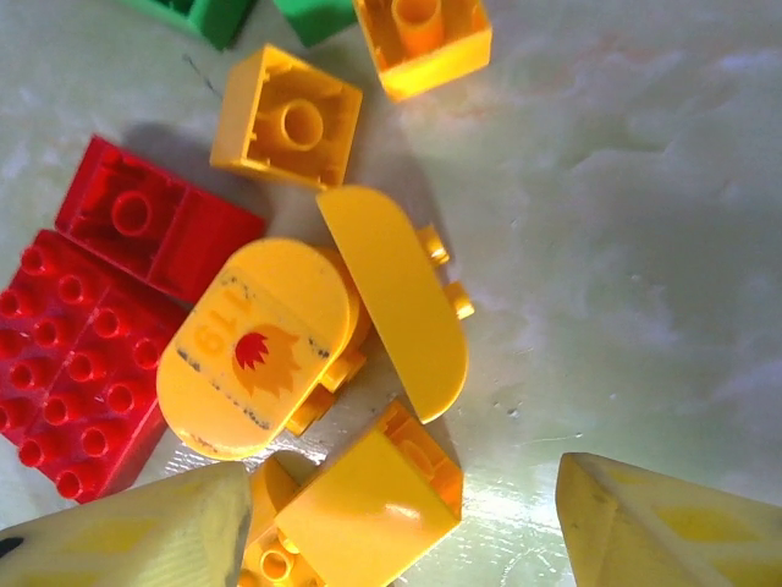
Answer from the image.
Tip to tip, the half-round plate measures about 5.6 cm.
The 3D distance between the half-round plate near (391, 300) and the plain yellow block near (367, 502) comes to 5.1 cm.
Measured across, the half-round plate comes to 1.9 cm.
